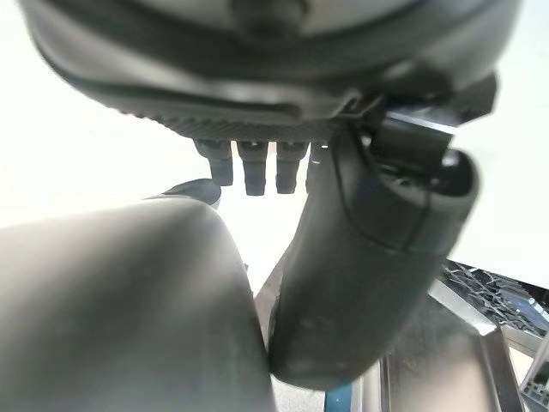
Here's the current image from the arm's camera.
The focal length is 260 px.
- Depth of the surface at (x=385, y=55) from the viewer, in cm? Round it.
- Approx. 5 centimeters.
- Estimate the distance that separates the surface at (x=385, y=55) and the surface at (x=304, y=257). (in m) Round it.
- Approx. 0.05 meters.
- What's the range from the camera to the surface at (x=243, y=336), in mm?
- Approx. 75 millimeters.
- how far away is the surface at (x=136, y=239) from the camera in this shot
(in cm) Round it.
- Approx. 6 centimeters.
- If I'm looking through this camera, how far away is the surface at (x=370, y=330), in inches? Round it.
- Approx. 3 inches.
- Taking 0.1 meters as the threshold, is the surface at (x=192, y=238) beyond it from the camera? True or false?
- False.
